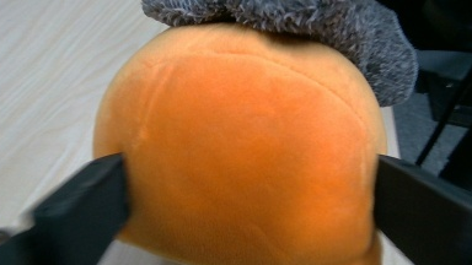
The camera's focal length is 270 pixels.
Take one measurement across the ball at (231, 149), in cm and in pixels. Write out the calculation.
Actual size ≈ 9.1 cm
Edge pixels: (96, 124), (374, 177)
Size in the image = √((374 − 96)² + (177 − 124)²) = 283 px
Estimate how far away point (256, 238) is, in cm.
7.9
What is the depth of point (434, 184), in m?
0.067
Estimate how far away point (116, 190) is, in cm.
7.8
